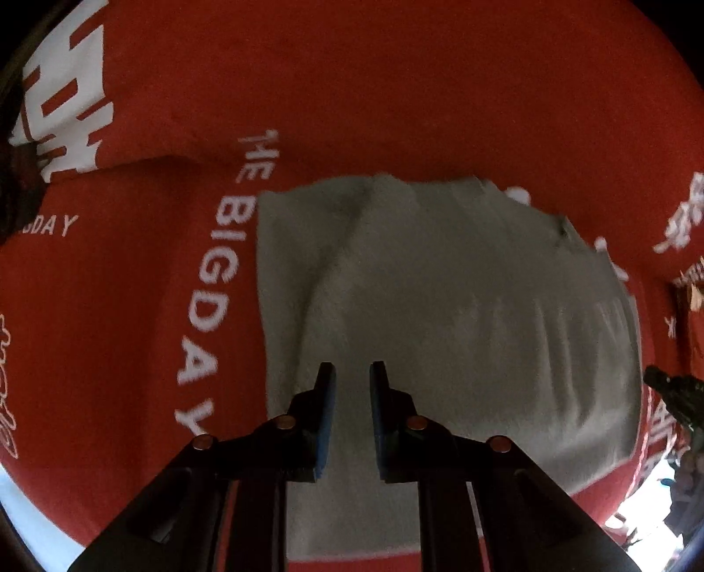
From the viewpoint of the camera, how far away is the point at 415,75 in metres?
0.127

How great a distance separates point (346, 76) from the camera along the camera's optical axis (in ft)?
0.429

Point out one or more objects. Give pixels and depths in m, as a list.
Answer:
- red cloth (396, 88): 0.138 m
- folded grey garment (462, 299): 0.158 m

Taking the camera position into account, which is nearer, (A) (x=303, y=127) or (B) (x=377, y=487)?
(B) (x=377, y=487)

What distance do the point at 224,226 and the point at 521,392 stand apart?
24.3 cm

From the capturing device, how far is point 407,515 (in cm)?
11.1

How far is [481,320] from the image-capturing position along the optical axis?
0.155 metres

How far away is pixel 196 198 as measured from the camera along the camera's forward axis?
0.199 metres

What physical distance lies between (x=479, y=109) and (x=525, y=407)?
0.670ft

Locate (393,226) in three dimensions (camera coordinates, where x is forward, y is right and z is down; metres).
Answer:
(0.168, 0.025, -0.046)

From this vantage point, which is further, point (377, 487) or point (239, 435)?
point (239, 435)

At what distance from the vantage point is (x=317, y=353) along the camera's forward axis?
0.135 metres

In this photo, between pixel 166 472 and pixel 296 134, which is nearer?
pixel 166 472

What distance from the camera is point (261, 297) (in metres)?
0.150

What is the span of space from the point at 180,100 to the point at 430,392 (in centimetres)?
26.3

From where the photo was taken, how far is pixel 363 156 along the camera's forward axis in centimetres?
20.6

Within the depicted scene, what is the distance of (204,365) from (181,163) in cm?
17.9

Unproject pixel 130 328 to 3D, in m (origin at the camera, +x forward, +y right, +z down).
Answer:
(0.160, -0.177, 0.023)
